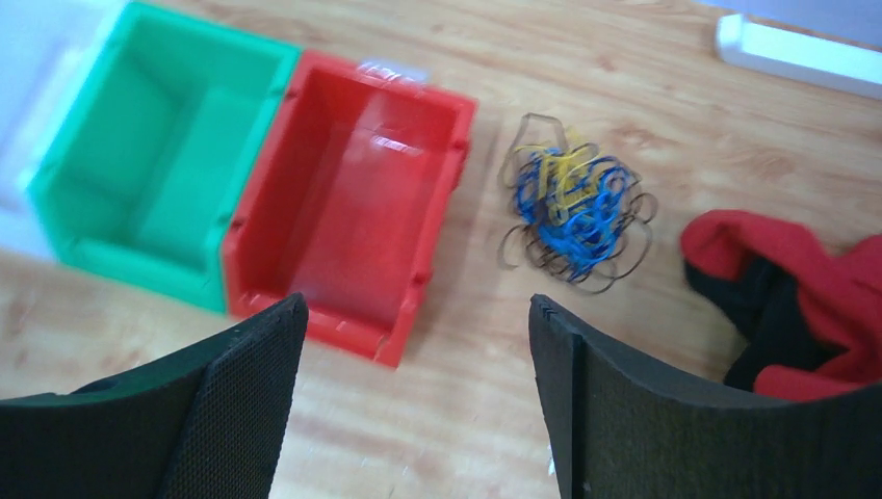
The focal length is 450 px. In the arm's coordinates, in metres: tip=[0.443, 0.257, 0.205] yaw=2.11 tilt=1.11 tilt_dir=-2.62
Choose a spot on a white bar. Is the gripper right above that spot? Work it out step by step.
White bar: pixel (801, 52)
Going straight down, the gripper lands at: (421, 334)
Offset right in the image ≈ 0.319 m
Offset up in the image ≈ 0.232 m
Image right, in the arm's axes = (cos(yaw), sin(yaw)) = (cos(2.11), sin(2.11)) = (-0.513, 0.858)
Image up, in the arm's axes = (-sin(yaw), cos(yaw)) = (-0.858, -0.513)
Move = offset right × image right + offset up × image up = 0.319 × (-0.513, 0.858) + 0.232 × (-0.858, -0.513) = (-0.363, 0.155) m
Goal = tip + move = (0.443, 0.257) + (-0.363, 0.155) = (0.080, 0.412) m
Length of the move = √((-0.363)² + 0.155²) = 0.395 m
Lined up (within 0.02 m)? 0.395 ≥ 0.02, so no
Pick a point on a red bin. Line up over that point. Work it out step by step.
Red bin: pixel (343, 208)
Going straight down, the gripper lands at: (421, 334)
Offset right in the image ≈ -0.060 m
Offset up in the image ≈ 0.096 m
Image right, in the arm's axes = (cos(yaw), sin(yaw)) = (cos(2.11), sin(2.11)) = (-0.513, 0.858)
Image up, in the arm's axes = (-sin(yaw), cos(yaw)) = (-0.858, -0.513)
Move = offset right × image right + offset up × image up = -0.060 × (-0.513, 0.858) + 0.096 × (-0.858, -0.513) = (-0.052, -0.101) m
Goal = tip + move = (0.443, 0.257) + (-0.052, -0.101) = (0.391, 0.156) m
Length of the move = √((-0.052)² + (-0.101)²) = 0.114 m
Lined up to begin with (within 0.02 m)? 0.114 ≥ 0.02, so no
